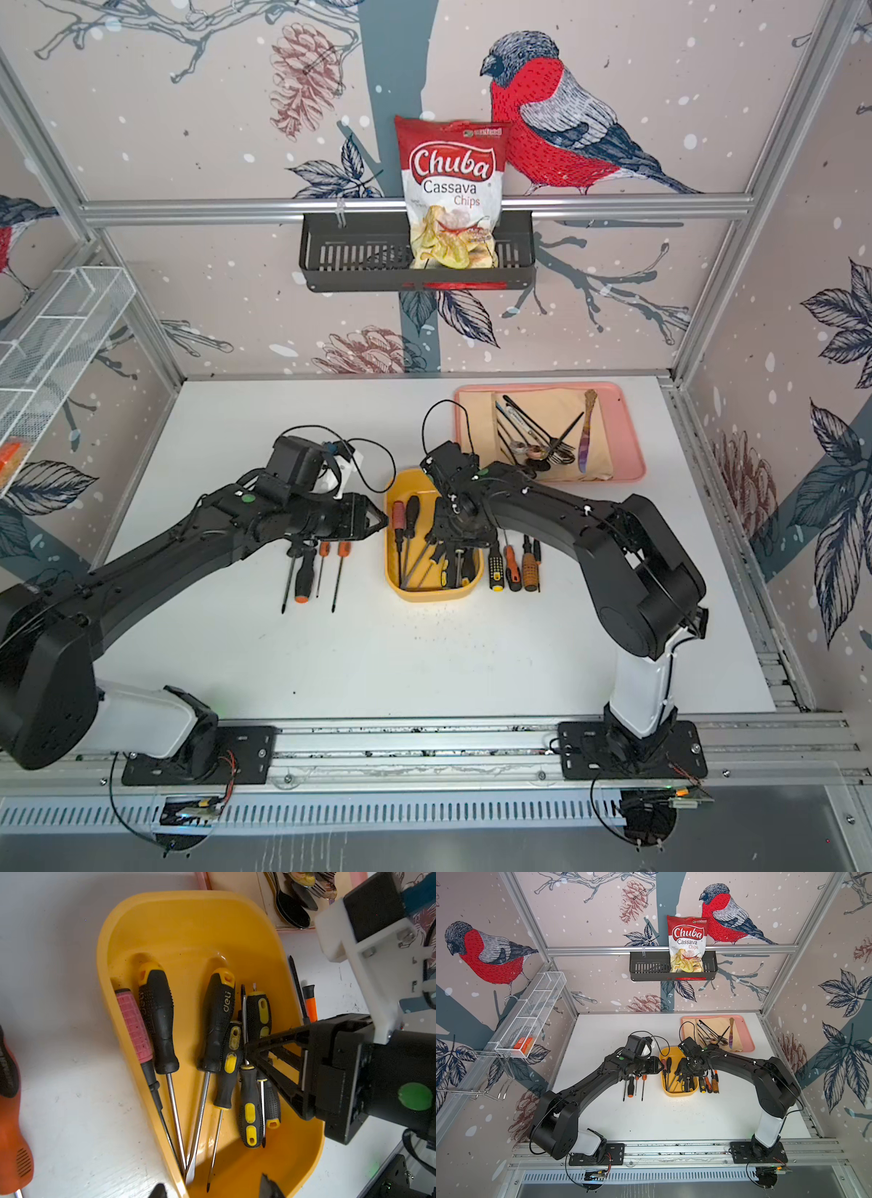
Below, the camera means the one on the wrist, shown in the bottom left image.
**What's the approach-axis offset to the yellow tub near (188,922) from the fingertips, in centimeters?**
I'd say 16 cm.

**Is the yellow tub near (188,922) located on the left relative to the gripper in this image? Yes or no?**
Yes

